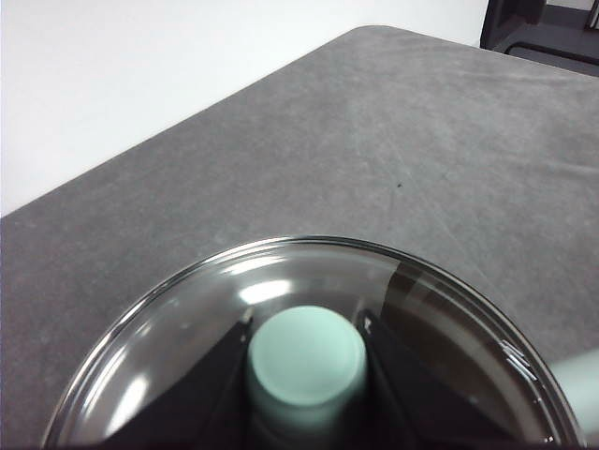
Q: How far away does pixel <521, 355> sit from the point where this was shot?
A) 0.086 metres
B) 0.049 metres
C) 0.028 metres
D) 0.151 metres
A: D) 0.151 metres
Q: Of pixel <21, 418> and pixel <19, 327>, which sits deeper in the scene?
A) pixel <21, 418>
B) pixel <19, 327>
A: B) pixel <19, 327>
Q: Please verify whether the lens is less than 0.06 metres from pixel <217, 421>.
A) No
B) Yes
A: A) No
